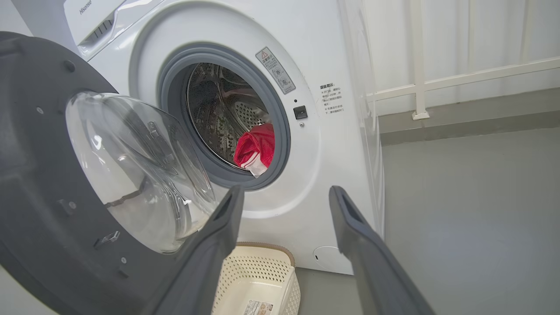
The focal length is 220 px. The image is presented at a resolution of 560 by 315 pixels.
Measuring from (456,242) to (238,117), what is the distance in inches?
29.10

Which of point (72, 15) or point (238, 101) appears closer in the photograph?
point (72, 15)

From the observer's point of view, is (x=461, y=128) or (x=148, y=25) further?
(x=461, y=128)

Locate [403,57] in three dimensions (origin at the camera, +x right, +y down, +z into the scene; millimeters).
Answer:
(533, -430, 906)

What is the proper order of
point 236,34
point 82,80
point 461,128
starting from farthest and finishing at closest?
point 461,128
point 236,34
point 82,80

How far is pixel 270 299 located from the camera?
55.1 cm

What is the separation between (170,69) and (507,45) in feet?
3.885

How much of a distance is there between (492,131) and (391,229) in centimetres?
65.7

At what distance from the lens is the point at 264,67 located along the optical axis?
1.156 feet

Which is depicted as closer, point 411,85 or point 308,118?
point 308,118

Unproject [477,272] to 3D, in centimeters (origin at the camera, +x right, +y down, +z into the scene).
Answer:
(42.9, 25.2, 44.0)

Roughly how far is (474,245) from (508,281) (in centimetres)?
9.9

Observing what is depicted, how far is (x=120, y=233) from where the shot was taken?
0.218 meters

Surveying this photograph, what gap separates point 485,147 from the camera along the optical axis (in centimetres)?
78.6

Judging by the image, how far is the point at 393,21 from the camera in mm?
859

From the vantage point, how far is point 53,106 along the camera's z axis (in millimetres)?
215

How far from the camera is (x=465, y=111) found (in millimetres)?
911

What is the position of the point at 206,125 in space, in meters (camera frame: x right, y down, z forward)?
(-0.232, -0.097, 0.673)

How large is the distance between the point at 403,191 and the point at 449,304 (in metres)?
0.376

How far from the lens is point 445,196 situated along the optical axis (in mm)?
655

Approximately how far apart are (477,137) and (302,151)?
0.889m

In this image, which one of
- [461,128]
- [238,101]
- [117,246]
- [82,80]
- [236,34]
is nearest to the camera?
[117,246]

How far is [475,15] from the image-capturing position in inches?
30.09
